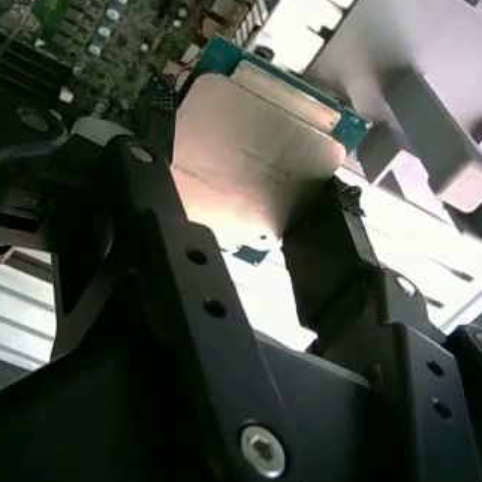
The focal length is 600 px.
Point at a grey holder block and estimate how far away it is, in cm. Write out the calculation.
Pixel: (464, 178)
Endpoints: (416, 156), (457, 124)
Apparent span = √((457 − 416)² + (156 − 124)²) = 52 px
True span ≈ 3.1 cm
Depth = focal length × true span / apparent span = 600 × 3.1 / 52 = 35.8 cm
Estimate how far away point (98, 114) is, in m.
0.439
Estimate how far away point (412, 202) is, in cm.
51.1
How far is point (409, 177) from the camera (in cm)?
49.0
